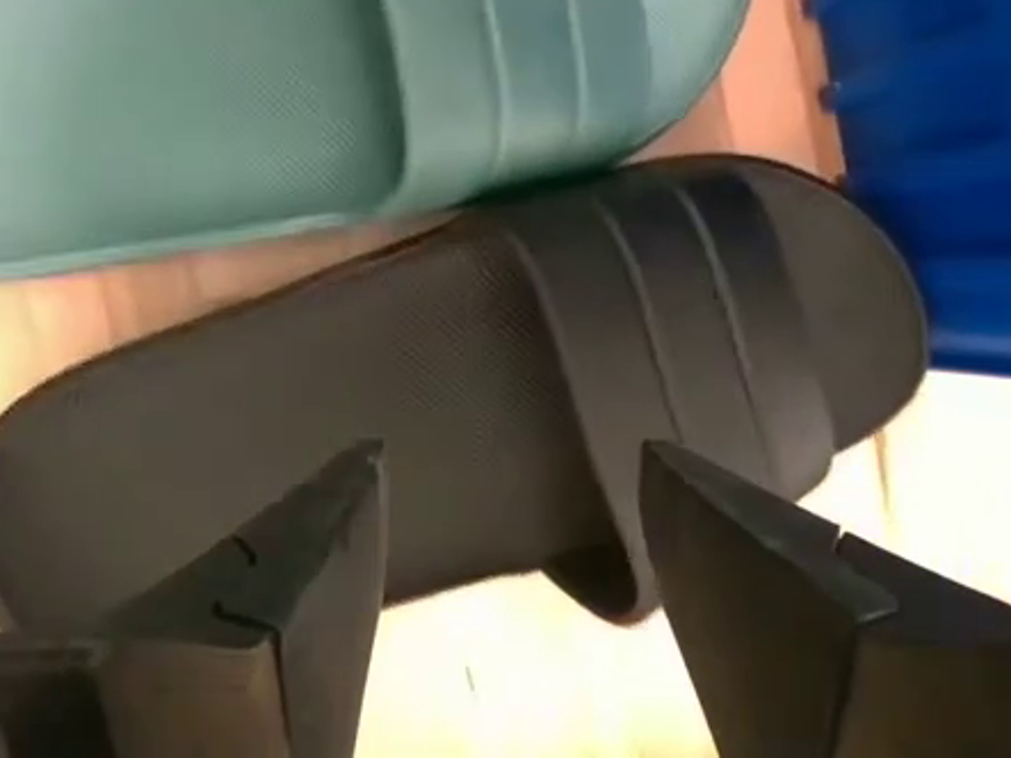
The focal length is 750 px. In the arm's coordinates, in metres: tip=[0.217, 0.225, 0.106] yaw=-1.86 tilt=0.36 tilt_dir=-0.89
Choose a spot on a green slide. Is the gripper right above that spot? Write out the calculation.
Green slide: at (238, 74)
Spot straight below the gripper: (429, 394)
Gap right in the image ≈ -0.050 m
Gap up in the image ≈ 0.082 m
Image right, in the arm's axes = (cos(yaw), sin(yaw)) = (cos(-1.86), sin(-1.86)) = (-0.285, -0.958)
Image up, in the arm's axes = (-sin(yaw), cos(yaw)) = (0.958, -0.285)
Move = gap right · image right + gap up · image up = -0.050 · (-0.285, -0.958) + 0.082 · (0.958, -0.285) = (0.093, 0.025) m
New position = tip + move = (0.217, 0.225) + (0.093, 0.025) = (0.310, 0.250) m
Distance to move = √(0.093² + 0.025²) = 0.096 m
Lined up (within 0.02 m)? 0.096 ≥ 0.02, so no
